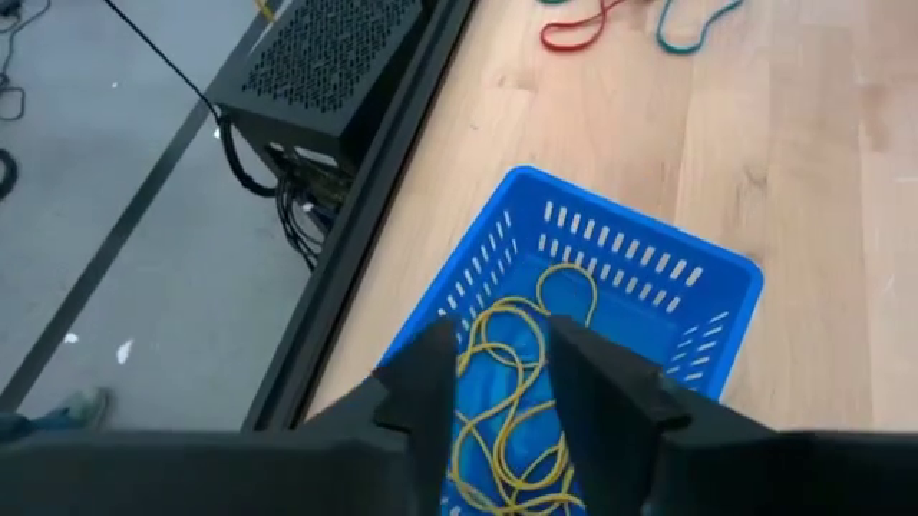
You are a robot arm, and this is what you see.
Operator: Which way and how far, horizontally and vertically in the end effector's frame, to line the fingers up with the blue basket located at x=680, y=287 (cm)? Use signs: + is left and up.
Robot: (-8.7, -2.6)
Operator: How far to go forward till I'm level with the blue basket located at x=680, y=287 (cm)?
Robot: 9.5
